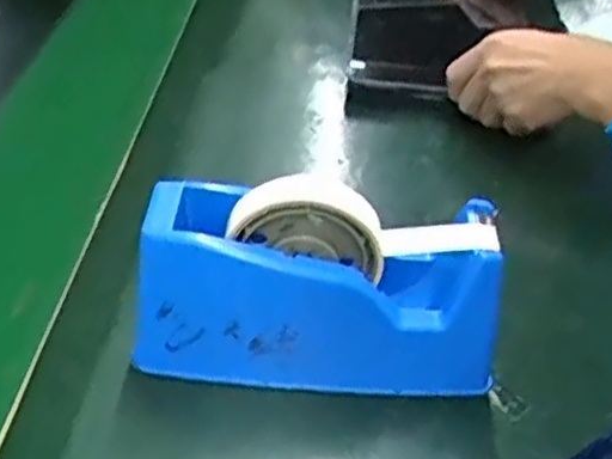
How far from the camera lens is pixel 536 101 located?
0.62 meters

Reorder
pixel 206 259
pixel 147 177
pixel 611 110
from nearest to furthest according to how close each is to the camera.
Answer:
1. pixel 206 259
2. pixel 147 177
3. pixel 611 110

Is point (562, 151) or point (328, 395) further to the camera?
point (562, 151)

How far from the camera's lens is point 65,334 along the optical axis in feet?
1.60

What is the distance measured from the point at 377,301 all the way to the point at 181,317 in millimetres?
109

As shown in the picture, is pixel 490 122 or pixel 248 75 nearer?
pixel 490 122

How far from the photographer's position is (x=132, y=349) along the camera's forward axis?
47.8 cm

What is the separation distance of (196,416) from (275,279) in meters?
0.09

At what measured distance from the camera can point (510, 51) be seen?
61.2 centimetres

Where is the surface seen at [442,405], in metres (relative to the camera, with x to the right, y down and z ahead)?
(0.077, 0.099, 0.471)

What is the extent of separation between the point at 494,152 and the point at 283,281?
13.58 inches

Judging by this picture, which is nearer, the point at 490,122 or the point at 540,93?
the point at 540,93

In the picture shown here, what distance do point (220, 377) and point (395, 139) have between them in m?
0.30

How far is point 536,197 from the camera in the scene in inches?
28.41

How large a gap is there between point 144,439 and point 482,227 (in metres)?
0.21

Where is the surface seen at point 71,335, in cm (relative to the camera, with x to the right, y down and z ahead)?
(-13.9, 6.3, 48.8)

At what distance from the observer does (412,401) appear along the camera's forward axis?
0.47 m

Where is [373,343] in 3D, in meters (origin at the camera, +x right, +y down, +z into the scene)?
(0.037, 0.062, 0.452)

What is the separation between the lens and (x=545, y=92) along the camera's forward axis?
0.60 metres

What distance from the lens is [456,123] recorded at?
690mm

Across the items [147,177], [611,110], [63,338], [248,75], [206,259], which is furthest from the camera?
[248,75]

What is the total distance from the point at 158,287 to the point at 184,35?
52.4 centimetres

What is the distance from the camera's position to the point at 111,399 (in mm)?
455
